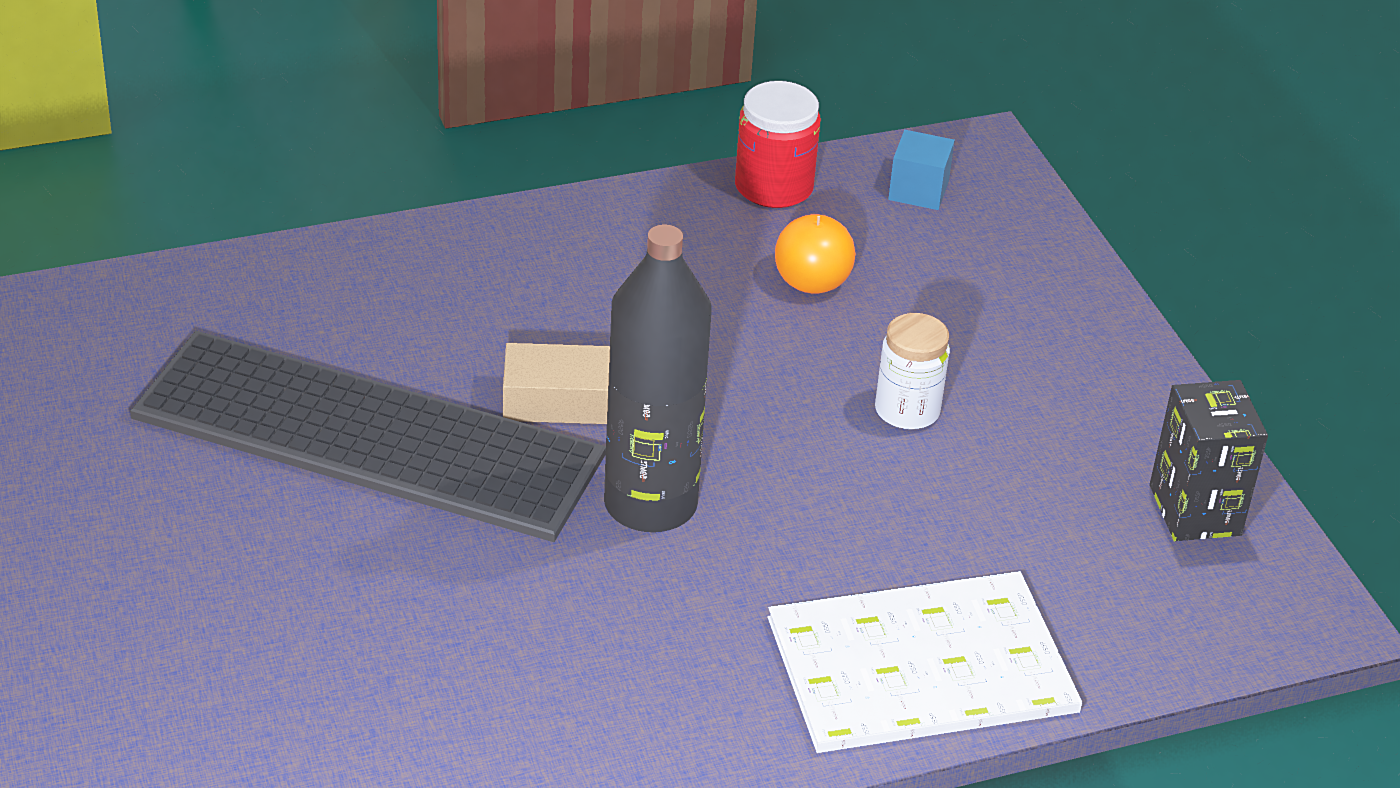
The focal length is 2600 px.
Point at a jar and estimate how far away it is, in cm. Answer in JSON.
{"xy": [912, 371], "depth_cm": 246.6}
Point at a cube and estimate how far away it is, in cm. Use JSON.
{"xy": [921, 169], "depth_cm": 276.5}
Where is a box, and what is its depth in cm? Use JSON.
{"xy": [1207, 460], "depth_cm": 235.7}
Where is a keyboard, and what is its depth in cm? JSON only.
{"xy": [372, 435], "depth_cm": 245.0}
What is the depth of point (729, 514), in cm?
241.9
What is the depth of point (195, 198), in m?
3.941
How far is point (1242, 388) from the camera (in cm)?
239.6
